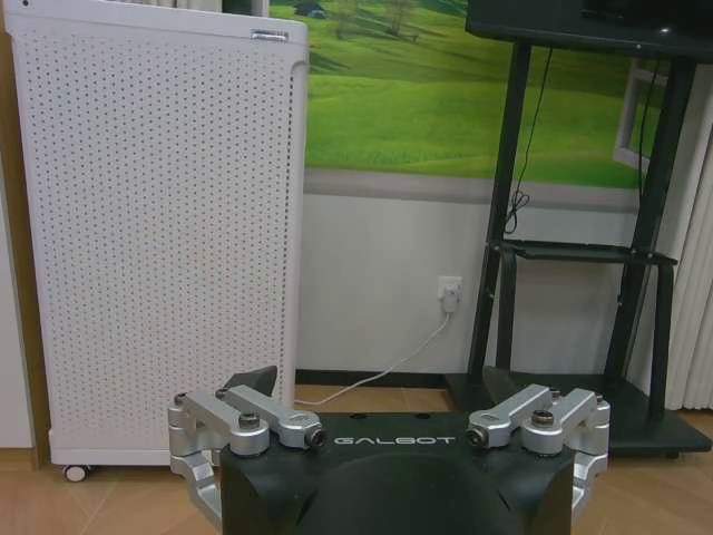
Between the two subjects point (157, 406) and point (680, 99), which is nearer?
point (157, 406)

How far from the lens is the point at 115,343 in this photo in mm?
971

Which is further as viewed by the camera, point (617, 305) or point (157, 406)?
point (617, 305)

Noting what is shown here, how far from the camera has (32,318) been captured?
3.254 feet

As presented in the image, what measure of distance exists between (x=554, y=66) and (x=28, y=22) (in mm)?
1385

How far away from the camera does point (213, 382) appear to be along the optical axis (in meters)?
1.012

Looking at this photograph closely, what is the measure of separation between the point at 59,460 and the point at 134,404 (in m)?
0.234

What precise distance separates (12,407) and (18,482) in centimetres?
18.4

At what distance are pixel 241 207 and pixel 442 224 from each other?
0.786 metres

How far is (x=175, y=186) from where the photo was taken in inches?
35.35

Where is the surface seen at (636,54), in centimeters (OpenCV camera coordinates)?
(76.3, -60.6, 119.4)

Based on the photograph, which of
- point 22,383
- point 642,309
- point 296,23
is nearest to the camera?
point 296,23

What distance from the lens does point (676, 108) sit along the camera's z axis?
4.396 feet

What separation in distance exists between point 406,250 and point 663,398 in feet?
3.062

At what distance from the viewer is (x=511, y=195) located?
1.488m

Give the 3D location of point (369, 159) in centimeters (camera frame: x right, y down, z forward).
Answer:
(3.2, -37.2, 142.5)

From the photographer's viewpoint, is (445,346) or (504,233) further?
(445,346)

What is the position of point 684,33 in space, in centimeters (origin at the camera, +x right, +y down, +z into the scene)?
(88.0, -65.1, 117.8)

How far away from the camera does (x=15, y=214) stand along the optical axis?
3.066 feet

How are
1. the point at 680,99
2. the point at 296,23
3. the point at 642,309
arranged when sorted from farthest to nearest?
the point at 642,309 → the point at 680,99 → the point at 296,23

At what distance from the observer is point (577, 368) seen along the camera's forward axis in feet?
5.476

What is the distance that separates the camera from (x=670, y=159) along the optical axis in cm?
137.0

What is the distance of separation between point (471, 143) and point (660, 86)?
25.63 inches
